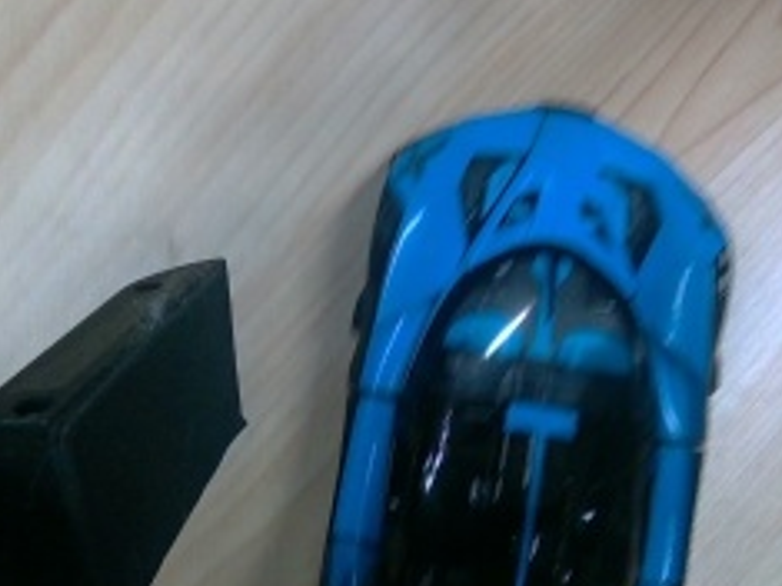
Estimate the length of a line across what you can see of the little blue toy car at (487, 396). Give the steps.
Actual size ≈ 5.9 cm
Endpoints: (354, 378), (703, 427)
Size in pixels = √((703 − 354)² + (427 − 378)²) = 352 px
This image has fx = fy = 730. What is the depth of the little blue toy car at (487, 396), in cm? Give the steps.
Depth = focal length × actual size ÷ size in pixels = 730 × 5.9 ÷ 352 = 12.2 cm
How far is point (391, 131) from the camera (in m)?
0.160
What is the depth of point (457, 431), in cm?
11.8
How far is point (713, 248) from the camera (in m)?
0.129
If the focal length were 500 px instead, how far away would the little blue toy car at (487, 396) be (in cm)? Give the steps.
Depth = focal length × actual size ÷ size in pixels = 500 × 5.9 ÷ 352 = 8.4 cm
